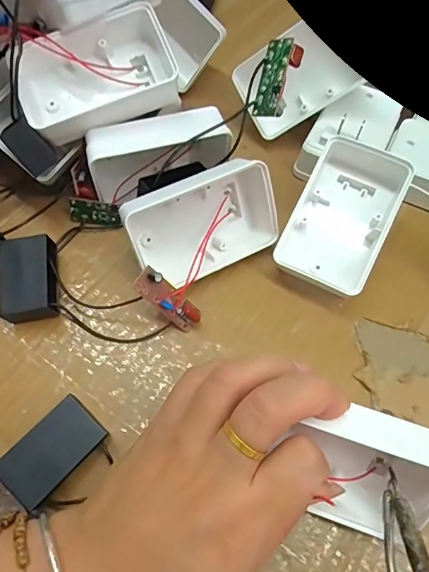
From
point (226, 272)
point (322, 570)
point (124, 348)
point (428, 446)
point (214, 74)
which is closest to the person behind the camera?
point (428, 446)

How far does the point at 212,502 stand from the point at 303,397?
0.051 metres

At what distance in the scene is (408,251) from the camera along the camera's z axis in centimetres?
28.6

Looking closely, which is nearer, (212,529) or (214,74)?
(212,529)

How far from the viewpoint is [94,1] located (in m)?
0.237

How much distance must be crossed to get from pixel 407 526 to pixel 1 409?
20.6 centimetres

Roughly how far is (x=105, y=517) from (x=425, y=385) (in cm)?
18.3

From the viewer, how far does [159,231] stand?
256 millimetres

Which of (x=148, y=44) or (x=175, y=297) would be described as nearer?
(x=175, y=297)

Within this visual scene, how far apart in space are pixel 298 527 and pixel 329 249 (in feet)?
0.520

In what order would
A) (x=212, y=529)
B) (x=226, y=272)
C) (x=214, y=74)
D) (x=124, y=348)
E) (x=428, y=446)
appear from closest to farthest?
(x=212, y=529), (x=428, y=446), (x=124, y=348), (x=226, y=272), (x=214, y=74)

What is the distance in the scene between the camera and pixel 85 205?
0.276m

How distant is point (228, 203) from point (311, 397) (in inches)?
5.91

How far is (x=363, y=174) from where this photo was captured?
0.911 ft

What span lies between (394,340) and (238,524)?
150mm

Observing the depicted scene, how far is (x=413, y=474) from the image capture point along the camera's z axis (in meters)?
0.202

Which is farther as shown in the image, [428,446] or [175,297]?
[175,297]

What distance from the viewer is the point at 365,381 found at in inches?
9.39

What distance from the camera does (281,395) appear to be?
0.520 ft

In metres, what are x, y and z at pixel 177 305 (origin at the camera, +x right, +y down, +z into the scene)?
(-0.021, 0.011, 0.244)

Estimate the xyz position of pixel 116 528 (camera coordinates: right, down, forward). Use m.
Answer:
(-0.040, 0.098, 0.170)

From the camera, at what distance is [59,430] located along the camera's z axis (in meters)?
0.208

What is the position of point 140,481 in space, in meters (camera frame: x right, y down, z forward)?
(-0.030, 0.080, 0.173)
